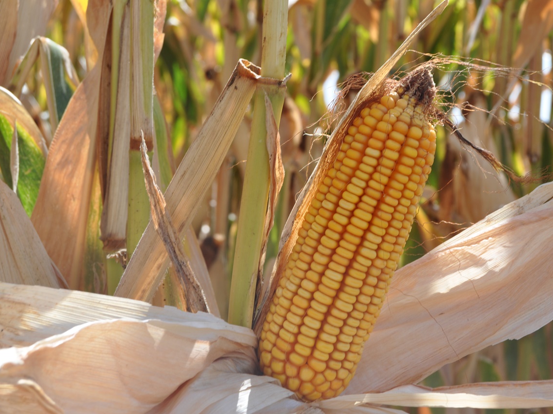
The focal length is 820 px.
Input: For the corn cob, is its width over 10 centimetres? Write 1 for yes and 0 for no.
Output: 0
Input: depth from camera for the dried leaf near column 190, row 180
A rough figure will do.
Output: I'd say 46 centimetres.
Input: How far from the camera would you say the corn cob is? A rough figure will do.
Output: Maybe 46 centimetres.
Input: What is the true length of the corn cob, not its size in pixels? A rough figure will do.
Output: Around 19 centimetres, longest side.
